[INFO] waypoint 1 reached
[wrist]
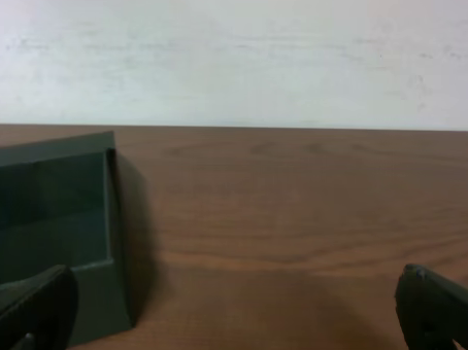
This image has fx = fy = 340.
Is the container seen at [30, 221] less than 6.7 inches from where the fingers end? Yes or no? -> No
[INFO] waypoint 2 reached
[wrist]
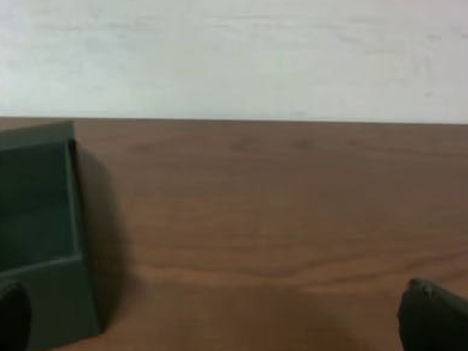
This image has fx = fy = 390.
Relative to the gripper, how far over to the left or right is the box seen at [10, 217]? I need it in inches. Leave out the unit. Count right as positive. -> -8
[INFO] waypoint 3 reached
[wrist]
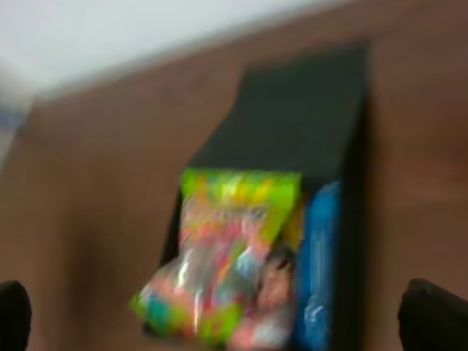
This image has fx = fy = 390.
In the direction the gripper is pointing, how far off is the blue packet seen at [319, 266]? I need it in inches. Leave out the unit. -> 8
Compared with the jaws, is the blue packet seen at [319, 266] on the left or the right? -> right
